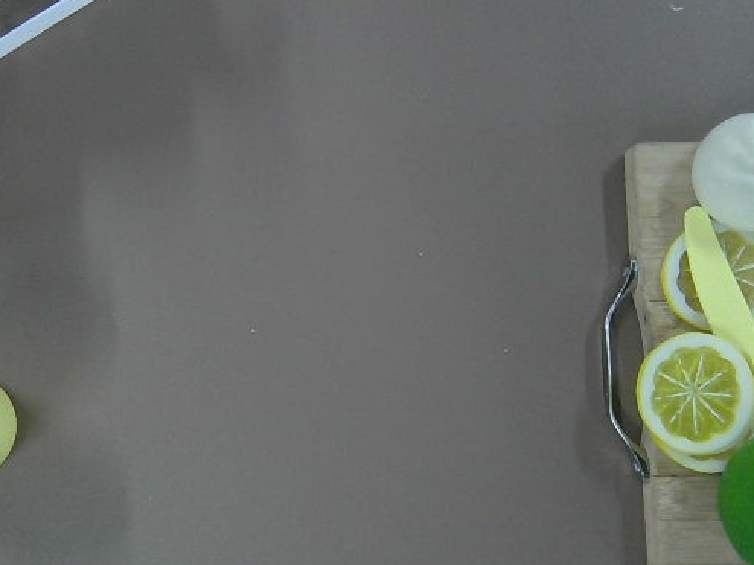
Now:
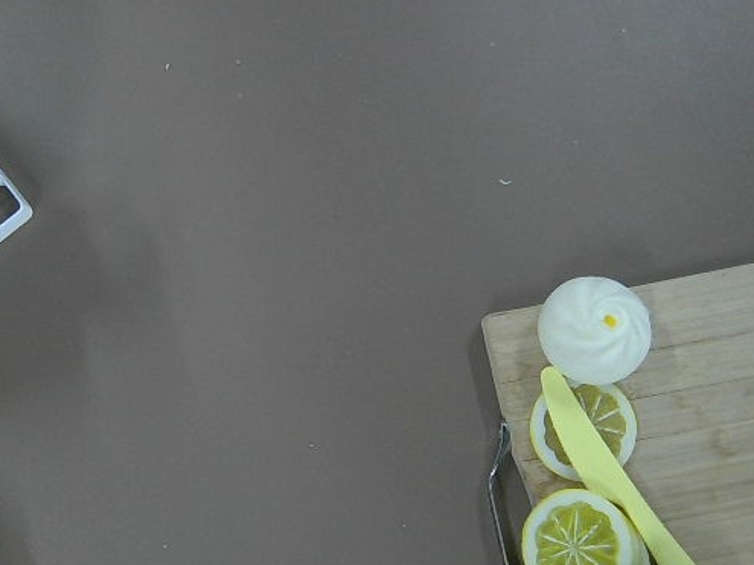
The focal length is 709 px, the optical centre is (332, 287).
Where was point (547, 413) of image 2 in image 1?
[685, 254]
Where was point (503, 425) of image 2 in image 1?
[632, 262]
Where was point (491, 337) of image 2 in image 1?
[636, 167]
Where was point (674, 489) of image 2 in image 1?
out of view
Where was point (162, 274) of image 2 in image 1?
[285, 49]
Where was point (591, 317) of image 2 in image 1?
out of view
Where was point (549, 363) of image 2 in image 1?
[697, 202]
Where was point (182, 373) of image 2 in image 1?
[293, 157]
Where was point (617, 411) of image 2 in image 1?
out of view
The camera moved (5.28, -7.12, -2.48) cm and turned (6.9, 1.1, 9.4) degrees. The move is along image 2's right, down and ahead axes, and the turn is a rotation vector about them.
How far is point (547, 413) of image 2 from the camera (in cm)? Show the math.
Same point in image 1: (685, 254)
Lens distortion: small
Corrected for the turn = (685, 254) rotated by (-6.9, -1.1, -9.4) degrees = (664, 284)
Shift in y = 284 - 413 = -129 px
Pixels from centre = 284 - 287 = -3 px
Depth = (focal length * move down - pixels from centre * move ahead) / shift = (709 * (-7.12) - (-3) * (-2.48)) / (-129) = (-5048.08 - 7.44) / (-129) = -5055.52 / (-129) = 39.2 cm
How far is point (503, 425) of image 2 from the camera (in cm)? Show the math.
Same point in image 1: (632, 262)
Lens distortion: small
Corrected for the turn = (632, 262) rotated by (-6.9, -1.1, -9.4) degrees = (615, 300)
Shift in y = 300 - 425 = -125 px
Pixels from centre = 300 - 287 = 13 px
Depth = (focal length * move down - pixels from centre * move ahead) / shift = (709 * (-7.12) - 13 * (-2.48)) / (-125) = (-5048.08 - (-32.24)) / (-125) = -5015.84 / (-125) = 40.1 cm
